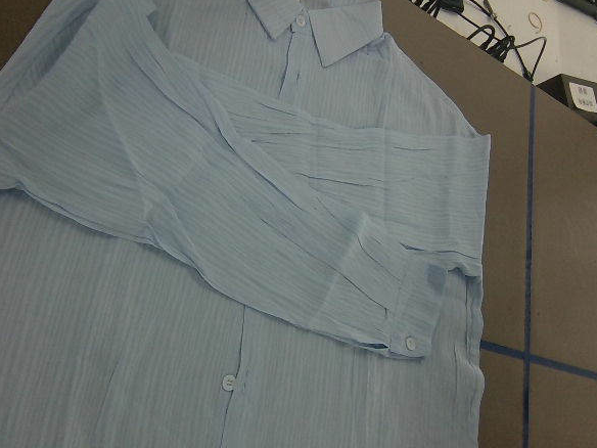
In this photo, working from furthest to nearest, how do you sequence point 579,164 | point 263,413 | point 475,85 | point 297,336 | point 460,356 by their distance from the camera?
point 579,164 → point 475,85 → point 460,356 → point 297,336 → point 263,413

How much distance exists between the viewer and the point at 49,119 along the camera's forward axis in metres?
0.35

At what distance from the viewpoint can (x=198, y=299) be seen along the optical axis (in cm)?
39.0

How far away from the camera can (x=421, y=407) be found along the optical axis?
48.3cm

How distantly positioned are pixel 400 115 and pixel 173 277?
32.6cm

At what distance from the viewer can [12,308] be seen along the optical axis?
1.056 feet

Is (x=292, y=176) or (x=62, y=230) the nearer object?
(x=62, y=230)

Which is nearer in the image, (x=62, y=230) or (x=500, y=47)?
(x=62, y=230)

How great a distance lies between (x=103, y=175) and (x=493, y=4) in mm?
825

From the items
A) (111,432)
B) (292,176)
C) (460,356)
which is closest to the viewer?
(111,432)

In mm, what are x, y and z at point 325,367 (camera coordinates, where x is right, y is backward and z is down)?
(25, -437, 132)

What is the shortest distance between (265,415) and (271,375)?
3.2 centimetres

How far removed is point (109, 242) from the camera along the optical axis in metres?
0.36

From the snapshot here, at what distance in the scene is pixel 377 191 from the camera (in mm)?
510

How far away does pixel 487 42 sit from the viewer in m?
0.77

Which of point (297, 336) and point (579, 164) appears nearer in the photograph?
point (297, 336)

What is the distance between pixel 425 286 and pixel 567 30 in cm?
82.3

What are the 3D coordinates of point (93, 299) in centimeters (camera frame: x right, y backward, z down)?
(-15.1, -34.9, 5.5)

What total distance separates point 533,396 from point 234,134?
18.43 inches

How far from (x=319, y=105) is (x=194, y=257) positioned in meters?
0.21

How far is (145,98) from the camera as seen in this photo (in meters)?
0.40

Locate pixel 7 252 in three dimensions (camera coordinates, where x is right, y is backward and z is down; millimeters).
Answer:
(-202, -327, 20)

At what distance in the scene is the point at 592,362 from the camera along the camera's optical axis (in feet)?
2.13
